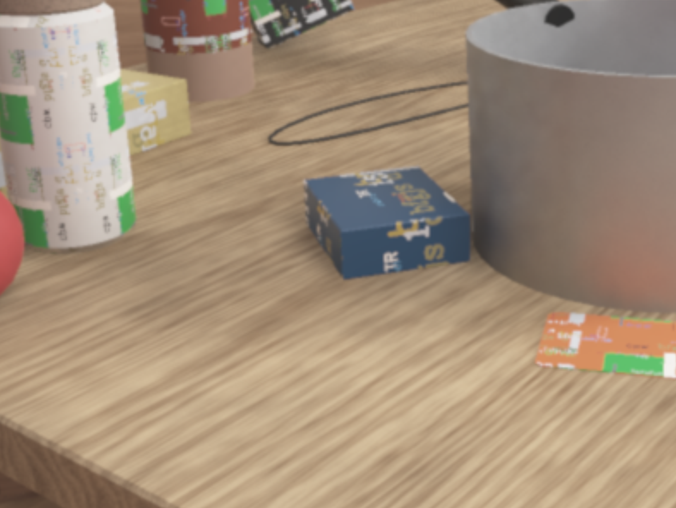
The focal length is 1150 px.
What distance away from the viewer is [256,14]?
107.1cm

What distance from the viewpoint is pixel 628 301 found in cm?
53.9

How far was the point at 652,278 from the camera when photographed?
1.741 feet

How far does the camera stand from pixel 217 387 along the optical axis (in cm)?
49.3

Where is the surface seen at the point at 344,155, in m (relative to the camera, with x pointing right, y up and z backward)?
(0.004, 0.068, -0.785)

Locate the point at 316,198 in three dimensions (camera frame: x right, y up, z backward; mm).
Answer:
(-12, 30, -627)

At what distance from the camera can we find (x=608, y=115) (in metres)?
0.507

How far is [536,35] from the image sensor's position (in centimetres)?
66.4

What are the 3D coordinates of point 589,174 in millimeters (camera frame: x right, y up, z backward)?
(116, 37, -522)

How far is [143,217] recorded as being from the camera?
2.263ft

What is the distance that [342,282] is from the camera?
58.8 centimetres

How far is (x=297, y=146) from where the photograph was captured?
808 mm
